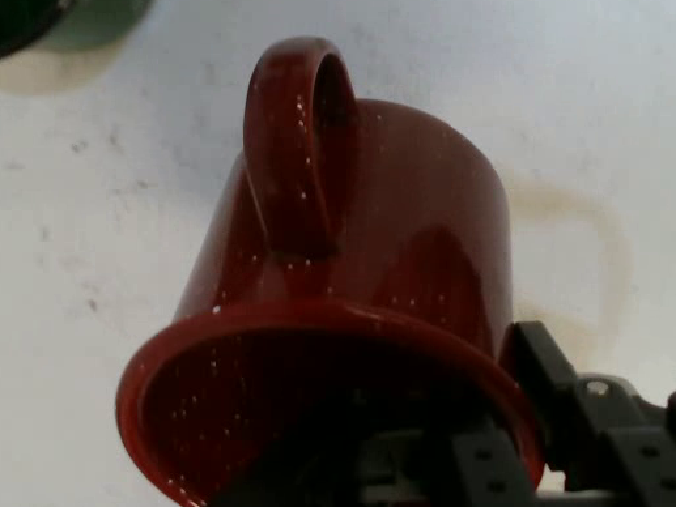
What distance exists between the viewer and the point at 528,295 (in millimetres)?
314

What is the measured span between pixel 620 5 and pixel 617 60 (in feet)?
0.06

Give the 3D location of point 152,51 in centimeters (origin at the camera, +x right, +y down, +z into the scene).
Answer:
(-7.4, -8.1, 31.7)

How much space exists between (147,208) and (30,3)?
0.10m

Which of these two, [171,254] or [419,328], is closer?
[419,328]

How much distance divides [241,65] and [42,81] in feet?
0.28

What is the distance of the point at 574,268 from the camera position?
309 mm

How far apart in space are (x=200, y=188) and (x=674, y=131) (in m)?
0.18

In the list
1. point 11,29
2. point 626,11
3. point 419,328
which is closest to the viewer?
point 419,328

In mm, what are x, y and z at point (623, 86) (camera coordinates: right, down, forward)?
(106, -62, 291)

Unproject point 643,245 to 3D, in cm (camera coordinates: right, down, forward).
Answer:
(11.8, -0.3, 30.3)

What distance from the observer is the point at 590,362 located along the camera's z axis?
31.5 cm

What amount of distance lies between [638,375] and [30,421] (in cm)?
25.9

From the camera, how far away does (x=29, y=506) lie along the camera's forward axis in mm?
368

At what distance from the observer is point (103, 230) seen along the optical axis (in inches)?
13.13

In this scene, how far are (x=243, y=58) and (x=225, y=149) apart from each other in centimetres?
3.7

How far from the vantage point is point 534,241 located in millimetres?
309

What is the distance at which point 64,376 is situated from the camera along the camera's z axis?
0.35m

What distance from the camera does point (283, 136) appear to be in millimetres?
130

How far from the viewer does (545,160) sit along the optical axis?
0.30 meters

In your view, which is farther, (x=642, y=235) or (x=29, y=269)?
(x=29, y=269)

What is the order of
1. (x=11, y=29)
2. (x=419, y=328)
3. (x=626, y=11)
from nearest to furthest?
(x=419, y=328) < (x=626, y=11) < (x=11, y=29)

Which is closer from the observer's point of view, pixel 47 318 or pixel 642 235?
pixel 642 235
